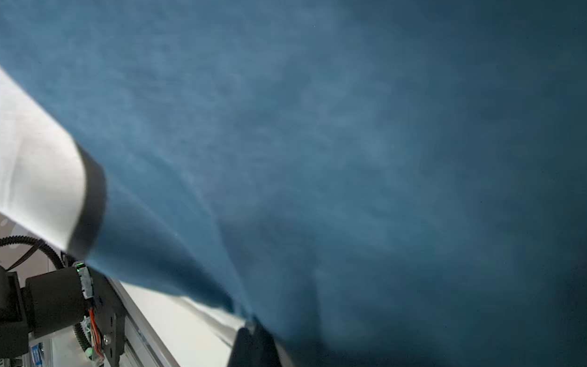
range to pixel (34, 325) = 0.295 m.
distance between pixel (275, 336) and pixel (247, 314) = 0.009 m.
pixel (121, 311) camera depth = 0.307 m.
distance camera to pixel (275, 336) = 0.089 m.
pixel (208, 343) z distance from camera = 0.209 m.
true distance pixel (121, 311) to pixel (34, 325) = 0.088 m.
